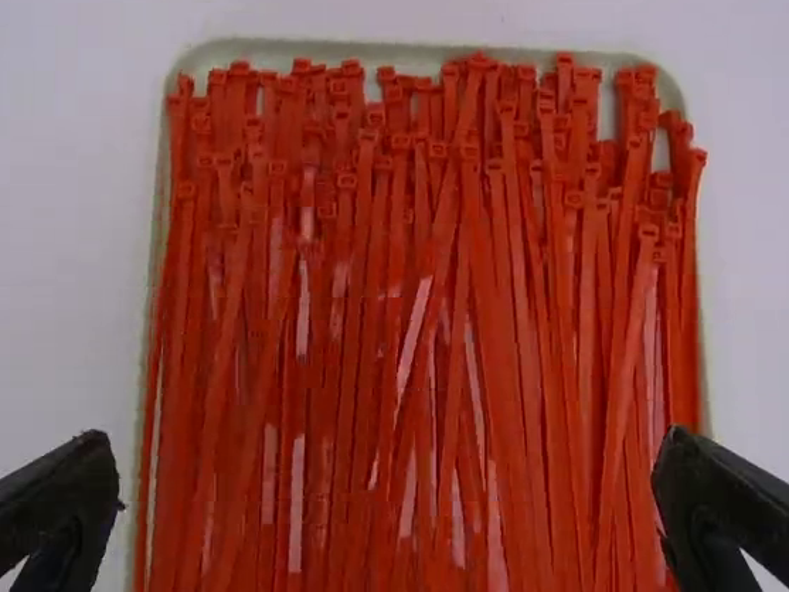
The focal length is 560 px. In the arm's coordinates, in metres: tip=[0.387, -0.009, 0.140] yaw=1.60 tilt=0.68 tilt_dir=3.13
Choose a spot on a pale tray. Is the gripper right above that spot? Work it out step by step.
Pale tray: at (203, 54)
Where the gripper would land: (376, 411)
Error right in the picture ≈ -0.086 m
Error up in the picture ≈ 0.175 m
Picture right, in the arm's axes = (cos(yaw), sin(yaw)) = (cos(1.60), sin(1.60)) = (-0.029, 1.000)
Picture up, in the arm's axes = (-sin(yaw), cos(yaw)) = (-1.000, -0.029)
Move = error right * picture right + error up * picture up = -0.086 * (-0.029, 1.000) + 0.175 * (-1.000, -0.029) = (-0.173, -0.091) m
Goal = tip + move = (0.387, -0.009) + (-0.173, -0.091) = (0.214, -0.100) m
Distance to move = sqrt((-0.173)^2 + (-0.091)^2) = 0.195 m
Lined up (within 0.02 m)? 0.195 >= 0.02, so no
